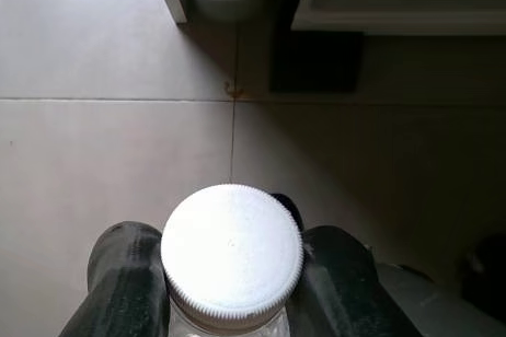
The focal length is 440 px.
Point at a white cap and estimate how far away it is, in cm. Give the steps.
Position in the image: (230, 251)
Endpoints: (232, 185), (232, 332)
Span in pixels = 332 − 185 = 147 px
Real span ≈ 3.0 cm
Depth = focal length × real span / span in pixels = 440 × 3.0 / 147 = 9.0 cm
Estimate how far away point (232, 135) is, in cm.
61.7
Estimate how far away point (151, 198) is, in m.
0.641
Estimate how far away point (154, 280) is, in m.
0.080
